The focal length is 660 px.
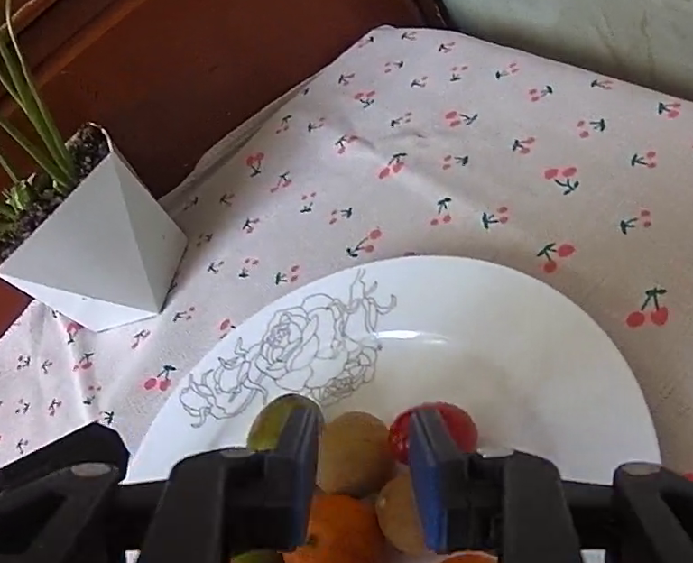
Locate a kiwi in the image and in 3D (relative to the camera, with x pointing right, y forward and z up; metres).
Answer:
(352, 453), at (0.002, 0.203, -0.053)

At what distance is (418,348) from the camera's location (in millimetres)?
242

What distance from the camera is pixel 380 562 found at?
7.49 inches

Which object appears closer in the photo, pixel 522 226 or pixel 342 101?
pixel 522 226

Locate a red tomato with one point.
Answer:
(456,426)

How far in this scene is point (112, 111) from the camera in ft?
1.247

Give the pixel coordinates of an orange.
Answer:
[332,543]

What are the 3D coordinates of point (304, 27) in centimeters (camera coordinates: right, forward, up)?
(-2.7, 41.1, 16.3)

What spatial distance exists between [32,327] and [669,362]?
374 millimetres

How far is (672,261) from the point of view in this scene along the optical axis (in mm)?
212

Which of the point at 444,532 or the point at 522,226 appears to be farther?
the point at 522,226

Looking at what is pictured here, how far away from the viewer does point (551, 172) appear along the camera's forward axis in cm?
26.8

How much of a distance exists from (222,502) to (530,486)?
41 millimetres

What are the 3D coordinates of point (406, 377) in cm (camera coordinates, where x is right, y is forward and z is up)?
(2.1, 23.8, -3.4)

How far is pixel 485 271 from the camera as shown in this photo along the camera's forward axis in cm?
23.6

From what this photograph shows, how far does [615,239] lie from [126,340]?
256mm

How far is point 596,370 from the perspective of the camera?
191 millimetres

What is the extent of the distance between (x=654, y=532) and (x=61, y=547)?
0.226 ft

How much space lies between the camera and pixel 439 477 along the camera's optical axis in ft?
0.337

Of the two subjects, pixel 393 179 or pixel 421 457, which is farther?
pixel 393 179
